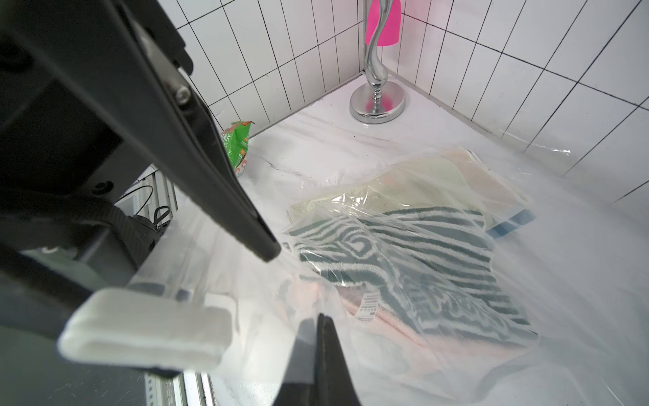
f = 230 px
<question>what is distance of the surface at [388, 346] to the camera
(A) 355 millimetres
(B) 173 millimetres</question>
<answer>(A)</answer>
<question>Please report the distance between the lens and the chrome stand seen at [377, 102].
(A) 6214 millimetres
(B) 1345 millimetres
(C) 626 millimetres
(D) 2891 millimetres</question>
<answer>(C)</answer>
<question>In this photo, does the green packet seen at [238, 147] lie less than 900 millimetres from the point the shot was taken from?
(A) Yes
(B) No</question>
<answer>(A)</answer>
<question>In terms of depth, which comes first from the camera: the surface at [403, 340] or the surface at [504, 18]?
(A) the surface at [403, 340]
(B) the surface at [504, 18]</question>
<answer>(A)</answer>
